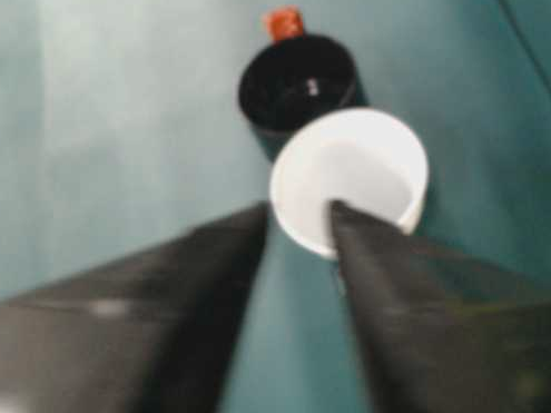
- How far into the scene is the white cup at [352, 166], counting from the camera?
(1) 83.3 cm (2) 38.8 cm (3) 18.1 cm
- 2
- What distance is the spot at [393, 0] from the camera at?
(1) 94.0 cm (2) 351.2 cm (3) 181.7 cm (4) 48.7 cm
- 4
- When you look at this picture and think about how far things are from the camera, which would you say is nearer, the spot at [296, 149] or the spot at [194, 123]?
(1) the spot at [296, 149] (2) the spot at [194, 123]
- 1
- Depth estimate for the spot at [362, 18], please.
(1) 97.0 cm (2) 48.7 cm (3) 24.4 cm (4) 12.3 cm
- 2
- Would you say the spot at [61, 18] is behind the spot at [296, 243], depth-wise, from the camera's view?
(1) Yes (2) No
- 1
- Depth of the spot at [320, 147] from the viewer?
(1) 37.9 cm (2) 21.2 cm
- 1
